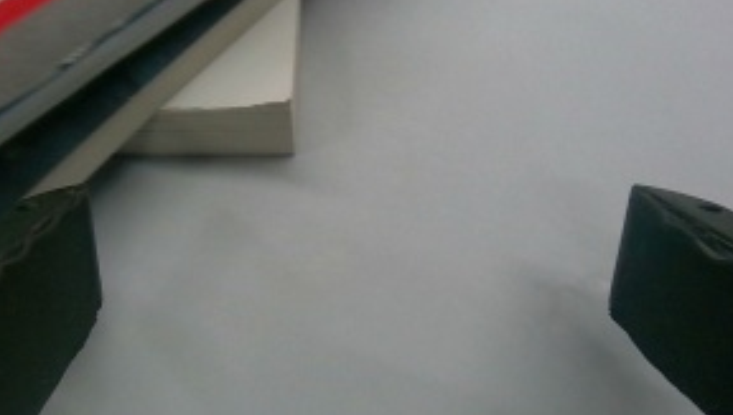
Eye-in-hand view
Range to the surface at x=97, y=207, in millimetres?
115

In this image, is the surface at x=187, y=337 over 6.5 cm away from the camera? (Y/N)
Y

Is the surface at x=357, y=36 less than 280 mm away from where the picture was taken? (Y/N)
Y

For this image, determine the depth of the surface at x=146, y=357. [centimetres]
10.2

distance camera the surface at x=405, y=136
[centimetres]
12.7

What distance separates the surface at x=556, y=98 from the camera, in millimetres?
135

